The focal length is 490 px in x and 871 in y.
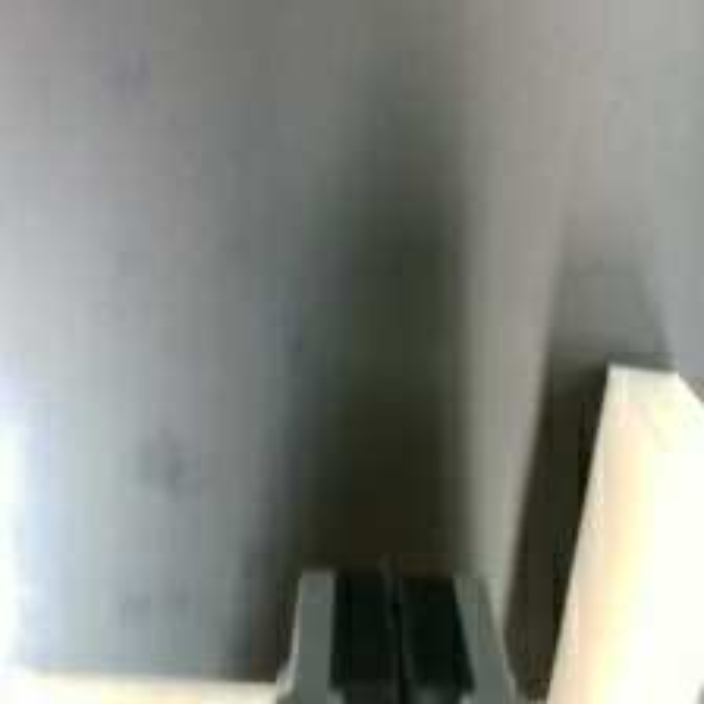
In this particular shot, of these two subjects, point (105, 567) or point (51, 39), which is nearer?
point (51, 39)

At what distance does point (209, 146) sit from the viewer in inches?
4.81

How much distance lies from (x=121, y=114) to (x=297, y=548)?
0.269ft

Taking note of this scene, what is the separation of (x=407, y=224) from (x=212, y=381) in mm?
58

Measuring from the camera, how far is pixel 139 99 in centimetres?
11.9

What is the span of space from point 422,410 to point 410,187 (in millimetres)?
37

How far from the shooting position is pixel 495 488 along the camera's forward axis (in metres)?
0.149

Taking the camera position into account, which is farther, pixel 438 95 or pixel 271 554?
pixel 271 554

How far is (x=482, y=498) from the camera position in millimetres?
149

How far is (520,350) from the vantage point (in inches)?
5.47

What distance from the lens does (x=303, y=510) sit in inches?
5.80

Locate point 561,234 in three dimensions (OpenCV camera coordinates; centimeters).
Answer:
(5.4, -1.7, 13.2)

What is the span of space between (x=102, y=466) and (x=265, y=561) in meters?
0.049

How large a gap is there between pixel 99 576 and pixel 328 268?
8.8 centimetres

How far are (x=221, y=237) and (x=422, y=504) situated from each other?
7.2cm

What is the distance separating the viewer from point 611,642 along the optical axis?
13.5 cm

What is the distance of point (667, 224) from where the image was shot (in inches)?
5.23

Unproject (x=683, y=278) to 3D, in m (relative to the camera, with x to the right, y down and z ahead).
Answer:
(0.090, -0.011, 0.136)

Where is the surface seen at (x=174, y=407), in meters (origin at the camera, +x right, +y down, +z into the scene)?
(-0.050, 0.009, 0.138)

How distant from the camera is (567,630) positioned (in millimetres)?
158

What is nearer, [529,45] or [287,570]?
[529,45]
